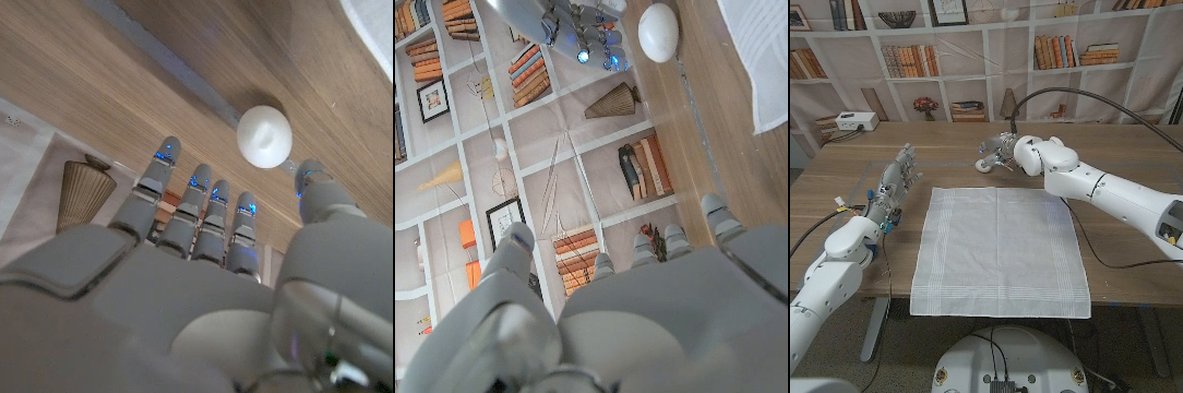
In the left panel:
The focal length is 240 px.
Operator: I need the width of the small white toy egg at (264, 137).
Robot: About 43 millimeters, judging by the image.
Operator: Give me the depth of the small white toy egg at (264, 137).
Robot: 183 millimeters or so.
